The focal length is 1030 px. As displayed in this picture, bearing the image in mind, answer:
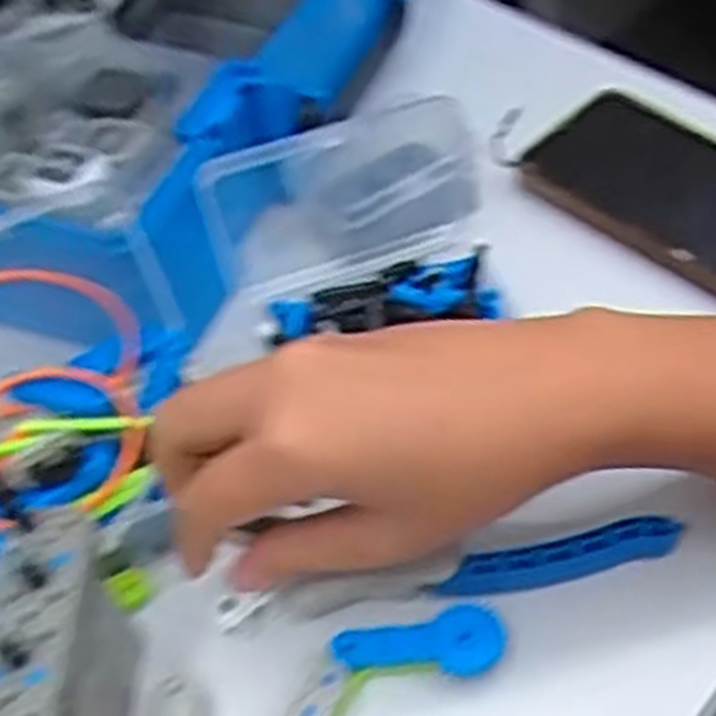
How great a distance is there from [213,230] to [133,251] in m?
0.028

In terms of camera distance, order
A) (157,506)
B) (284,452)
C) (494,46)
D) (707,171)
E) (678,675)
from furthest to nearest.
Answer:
1. (494,46)
2. (707,171)
3. (157,506)
4. (678,675)
5. (284,452)

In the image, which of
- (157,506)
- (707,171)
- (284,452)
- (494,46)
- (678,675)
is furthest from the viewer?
(494,46)

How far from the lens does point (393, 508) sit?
0.967ft

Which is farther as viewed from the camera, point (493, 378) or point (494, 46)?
point (494, 46)

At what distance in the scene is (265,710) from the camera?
1.171 ft

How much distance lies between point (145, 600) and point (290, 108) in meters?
0.219

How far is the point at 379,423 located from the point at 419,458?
0.015 meters

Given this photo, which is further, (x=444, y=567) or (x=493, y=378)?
(x=444, y=567)

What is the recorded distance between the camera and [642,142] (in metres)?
0.485

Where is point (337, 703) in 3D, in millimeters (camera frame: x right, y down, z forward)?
(-7, 109, 318)

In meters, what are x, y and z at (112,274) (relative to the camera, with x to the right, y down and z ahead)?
(-0.084, -0.026, 0.403)

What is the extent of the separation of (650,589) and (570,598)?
0.029m

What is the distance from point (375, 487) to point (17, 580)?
0.351ft

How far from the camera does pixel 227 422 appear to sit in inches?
12.06

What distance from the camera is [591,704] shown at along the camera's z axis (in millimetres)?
322

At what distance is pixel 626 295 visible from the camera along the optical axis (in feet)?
1.478

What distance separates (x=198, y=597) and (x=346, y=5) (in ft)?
0.962

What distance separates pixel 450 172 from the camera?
44.9cm

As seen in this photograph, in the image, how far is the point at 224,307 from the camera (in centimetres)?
41.6

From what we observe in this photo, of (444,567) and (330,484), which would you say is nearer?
(330,484)

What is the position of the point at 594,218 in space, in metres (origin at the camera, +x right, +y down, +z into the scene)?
(0.105, -0.061, 0.461)

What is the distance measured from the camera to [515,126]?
0.521m
